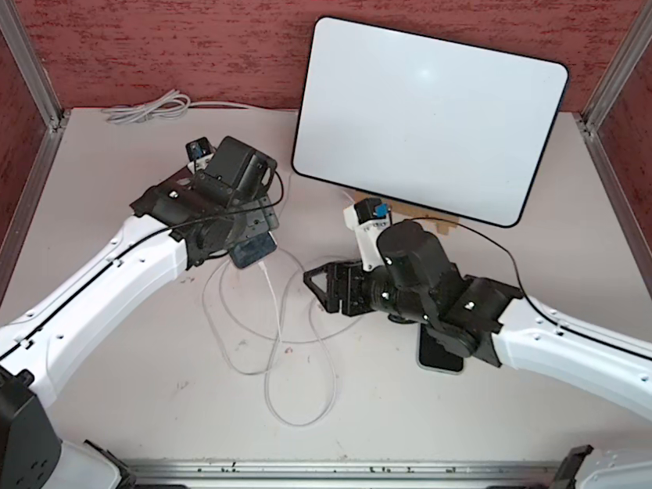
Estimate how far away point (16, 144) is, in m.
1.123
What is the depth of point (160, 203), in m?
0.562
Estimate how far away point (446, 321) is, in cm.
60.2
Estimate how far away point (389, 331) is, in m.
0.920
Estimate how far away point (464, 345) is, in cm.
58.6
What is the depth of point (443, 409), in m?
0.852
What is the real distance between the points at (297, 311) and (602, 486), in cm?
47.6
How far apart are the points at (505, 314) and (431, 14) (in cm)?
66.6
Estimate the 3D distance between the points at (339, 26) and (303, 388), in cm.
58.6
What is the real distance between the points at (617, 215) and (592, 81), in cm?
30.5
